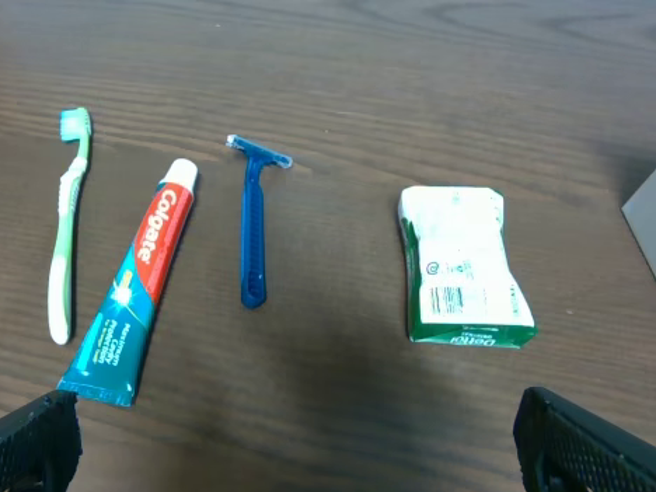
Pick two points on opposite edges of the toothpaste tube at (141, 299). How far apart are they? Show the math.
Actual span: about 12.2 cm
Opposite edges: (92, 399), (193, 198)
Span in pixels = sqrt((193 - 92)^2 + (399 - 198)^2) = 225 px
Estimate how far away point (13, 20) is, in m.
0.418
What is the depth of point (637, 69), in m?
0.392
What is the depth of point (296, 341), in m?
0.227
